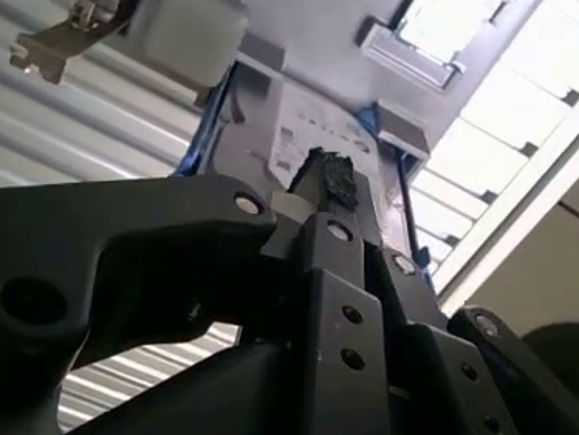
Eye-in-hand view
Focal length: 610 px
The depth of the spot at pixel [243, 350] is 8.6 cm.
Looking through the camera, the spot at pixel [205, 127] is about 26.0 cm away.
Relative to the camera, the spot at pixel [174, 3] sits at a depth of 19.5 cm.
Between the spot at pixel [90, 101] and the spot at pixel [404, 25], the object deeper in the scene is the spot at pixel [90, 101].
